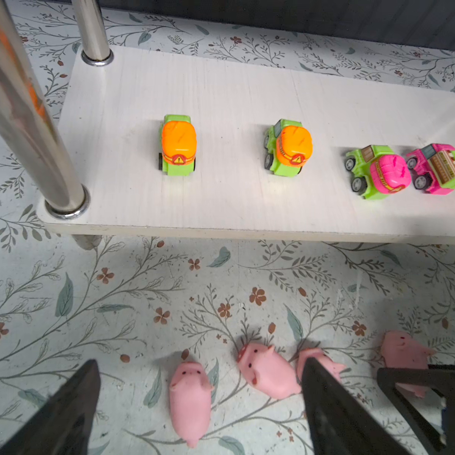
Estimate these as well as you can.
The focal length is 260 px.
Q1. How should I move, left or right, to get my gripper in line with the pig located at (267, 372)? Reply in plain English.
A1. The side of the gripper that the pig located at (267, 372) is on is the right.

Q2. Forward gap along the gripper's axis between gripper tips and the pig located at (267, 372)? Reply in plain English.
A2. Along where the gripper points, the separation between its tips and the pig located at (267, 372) is 69mm.

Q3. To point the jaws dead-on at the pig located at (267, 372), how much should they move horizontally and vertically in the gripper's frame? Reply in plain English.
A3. The alignment correction needed for the pig located at (267, 372) in the end effector's frame is 53mm right and 95mm down.

